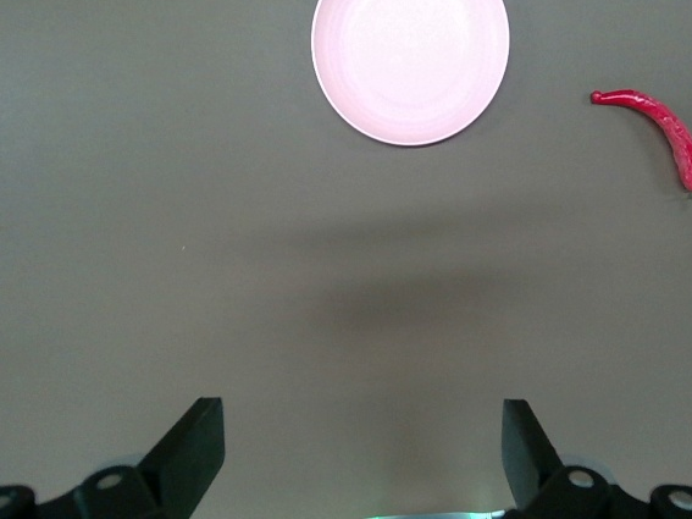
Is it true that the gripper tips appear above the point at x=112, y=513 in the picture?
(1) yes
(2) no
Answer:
(1)
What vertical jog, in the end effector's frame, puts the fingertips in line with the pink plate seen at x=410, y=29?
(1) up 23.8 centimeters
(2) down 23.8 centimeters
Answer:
(1)
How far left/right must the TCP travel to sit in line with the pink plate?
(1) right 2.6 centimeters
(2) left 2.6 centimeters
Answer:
(1)
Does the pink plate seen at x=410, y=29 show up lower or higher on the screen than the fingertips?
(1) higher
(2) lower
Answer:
(1)
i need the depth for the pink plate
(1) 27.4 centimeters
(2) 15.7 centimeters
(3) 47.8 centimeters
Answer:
(3)
